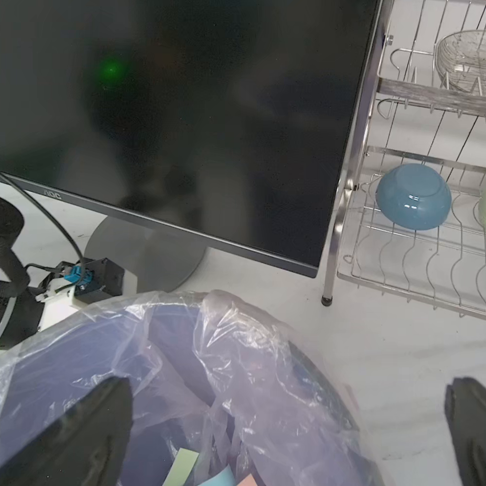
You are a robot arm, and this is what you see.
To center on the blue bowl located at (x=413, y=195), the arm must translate right.
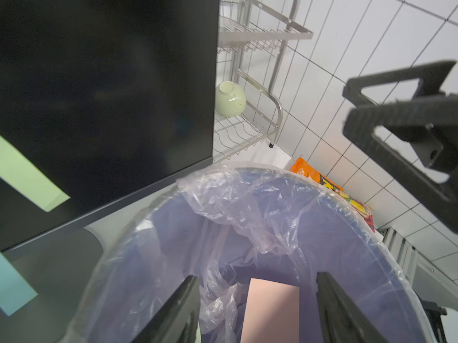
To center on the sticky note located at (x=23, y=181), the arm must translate left.
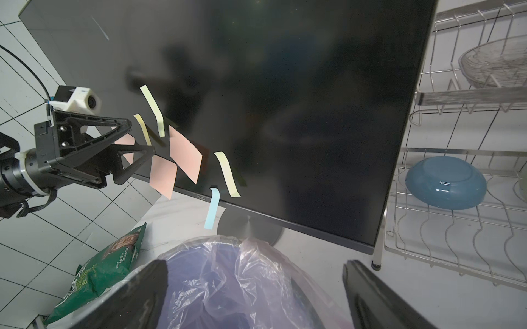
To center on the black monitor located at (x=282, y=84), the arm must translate right.
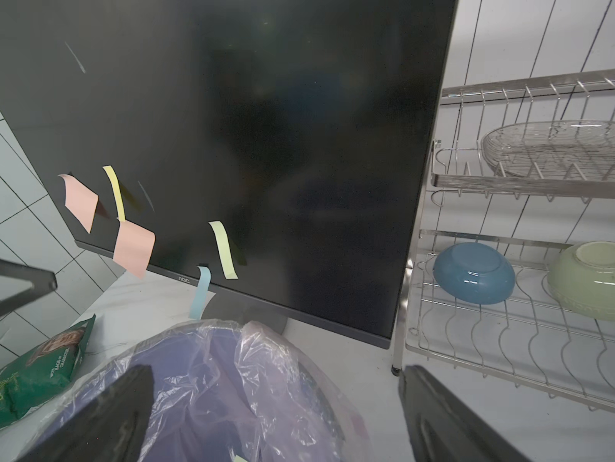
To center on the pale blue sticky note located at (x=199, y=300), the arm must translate left.
